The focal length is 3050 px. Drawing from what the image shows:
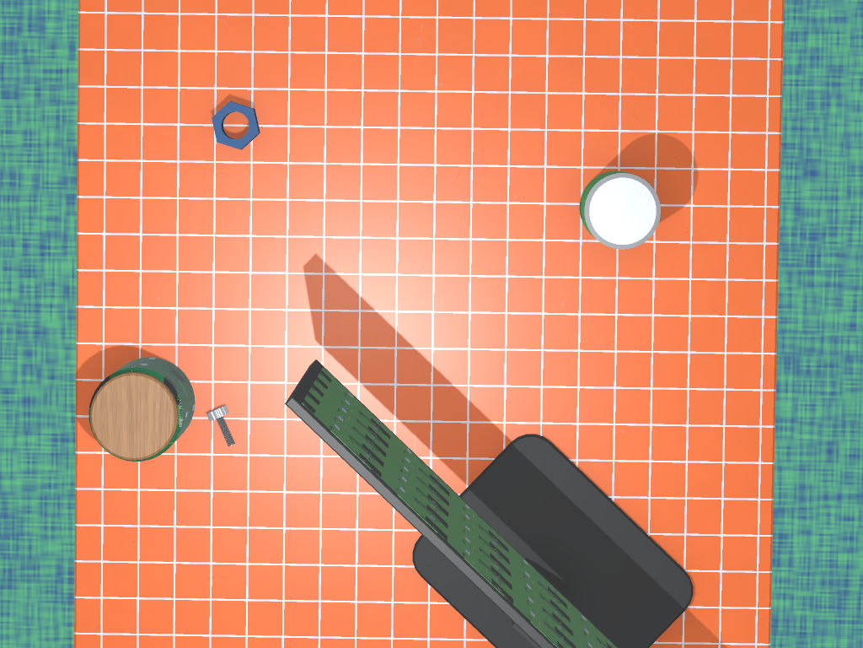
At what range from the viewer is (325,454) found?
2.78 metres

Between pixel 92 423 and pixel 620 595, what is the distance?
0.51 m

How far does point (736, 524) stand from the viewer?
2.77 meters

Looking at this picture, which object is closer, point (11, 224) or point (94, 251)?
point (94, 251)

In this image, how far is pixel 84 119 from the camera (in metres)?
2.76

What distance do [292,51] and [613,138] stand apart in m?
0.30

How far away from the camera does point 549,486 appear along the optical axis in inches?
108.86

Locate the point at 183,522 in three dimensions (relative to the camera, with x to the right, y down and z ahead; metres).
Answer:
(-0.226, 0.181, 2.781)

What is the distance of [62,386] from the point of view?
12.075ft

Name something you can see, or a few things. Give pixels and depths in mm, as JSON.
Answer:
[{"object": "monitor", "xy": [527, 518], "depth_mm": 2767}, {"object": "jar", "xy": [142, 409], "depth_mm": 2631}]

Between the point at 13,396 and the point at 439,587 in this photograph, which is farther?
the point at 13,396

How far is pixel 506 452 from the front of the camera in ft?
9.07

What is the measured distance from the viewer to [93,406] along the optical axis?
2.63 meters

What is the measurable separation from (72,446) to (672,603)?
3.701 ft

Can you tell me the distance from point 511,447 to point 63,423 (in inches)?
41.55

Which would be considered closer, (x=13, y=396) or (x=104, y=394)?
(x=104, y=394)

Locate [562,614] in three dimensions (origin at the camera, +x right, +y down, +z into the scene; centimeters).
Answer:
(10.8, 23.8, 250.4)

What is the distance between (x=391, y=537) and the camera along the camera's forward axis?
278.0 cm
